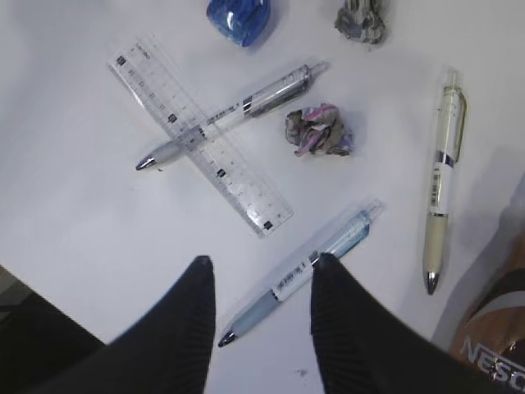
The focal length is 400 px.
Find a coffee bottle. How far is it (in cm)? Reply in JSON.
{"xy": [492, 329], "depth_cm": 23.3}
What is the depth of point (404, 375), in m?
0.06
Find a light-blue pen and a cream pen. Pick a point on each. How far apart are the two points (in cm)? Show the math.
Light-blue pen: at (303, 272), depth ≈ 27.7 cm
Cream pen: at (442, 181), depth ≈ 26.5 cm
Difference across the image ≈ 10.9 cm
Depth difference = 27.7 − 26.5 = 1.2 cm
Straight-line distance = √(difference across the image² + depth difference²) = √(10.9² + 1.2²) = 11.0 cm
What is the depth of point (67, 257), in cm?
30.5
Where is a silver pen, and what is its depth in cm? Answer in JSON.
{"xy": [230, 115], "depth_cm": 27.8}
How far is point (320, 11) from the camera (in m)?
0.28
